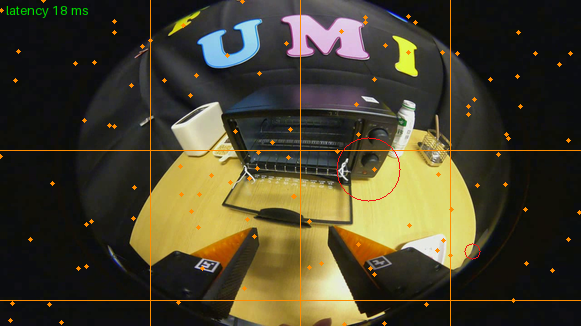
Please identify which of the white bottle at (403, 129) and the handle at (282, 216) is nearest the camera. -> The handle.
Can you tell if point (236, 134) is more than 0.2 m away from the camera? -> Yes.
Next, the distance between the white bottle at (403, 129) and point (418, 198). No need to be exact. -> Approximately 0.22 m.
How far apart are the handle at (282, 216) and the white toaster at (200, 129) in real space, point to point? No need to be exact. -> Approximately 0.45 m.
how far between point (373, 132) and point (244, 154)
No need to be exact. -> Approximately 0.29 m.
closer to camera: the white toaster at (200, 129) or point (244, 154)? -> Point (244, 154).
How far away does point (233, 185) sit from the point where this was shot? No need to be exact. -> Approximately 0.38 m.
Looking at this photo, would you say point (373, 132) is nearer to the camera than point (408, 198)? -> Yes.
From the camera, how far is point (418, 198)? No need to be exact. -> Approximately 0.27 m.
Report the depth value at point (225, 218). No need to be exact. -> Approximately 0.30 m.
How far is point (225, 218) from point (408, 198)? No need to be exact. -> Approximately 0.45 m.
